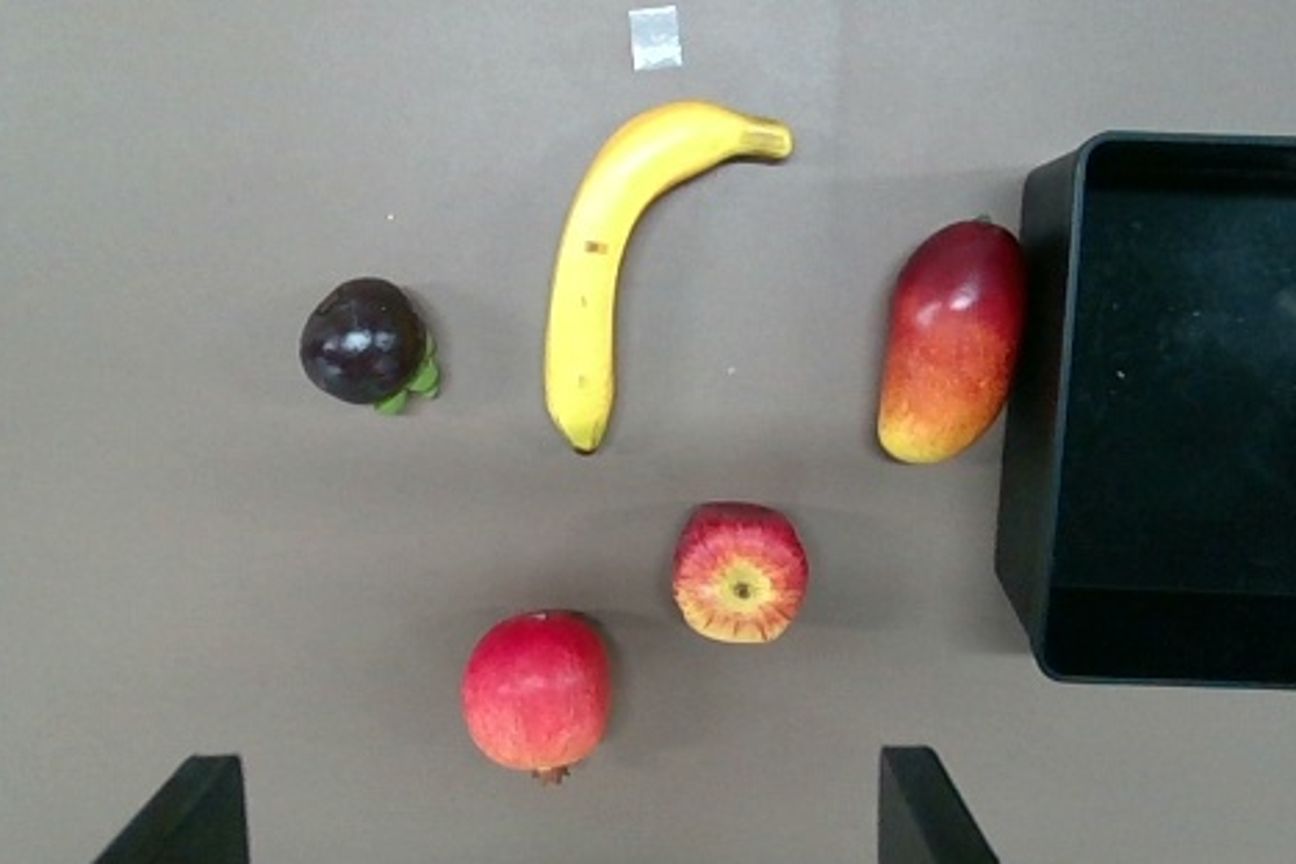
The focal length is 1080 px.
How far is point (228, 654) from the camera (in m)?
0.596
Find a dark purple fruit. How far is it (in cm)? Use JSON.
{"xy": [364, 342], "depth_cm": 50.8}
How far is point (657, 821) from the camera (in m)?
0.600
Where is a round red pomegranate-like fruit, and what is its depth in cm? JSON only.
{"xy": [538, 690], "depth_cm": 52.2}
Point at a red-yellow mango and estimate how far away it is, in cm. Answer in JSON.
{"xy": [951, 342], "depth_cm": 49.8}
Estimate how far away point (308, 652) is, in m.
0.594
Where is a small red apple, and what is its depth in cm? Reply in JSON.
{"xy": [740, 571], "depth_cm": 51.5}
